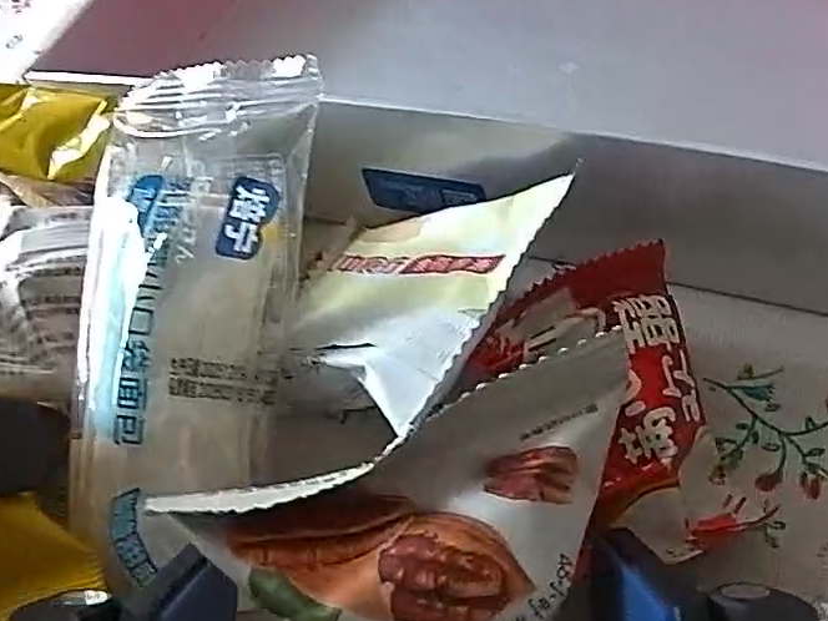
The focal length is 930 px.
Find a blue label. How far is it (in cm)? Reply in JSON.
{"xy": [253, 202], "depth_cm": 18.3}
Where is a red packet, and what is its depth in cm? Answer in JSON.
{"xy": [620, 292], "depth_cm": 17.9}
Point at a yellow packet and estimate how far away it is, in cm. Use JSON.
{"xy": [39, 140], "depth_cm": 21.9}
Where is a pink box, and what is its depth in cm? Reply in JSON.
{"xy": [703, 5], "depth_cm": 28.0}
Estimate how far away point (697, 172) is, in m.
0.184
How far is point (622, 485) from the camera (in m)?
0.158
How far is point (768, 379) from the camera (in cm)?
19.9
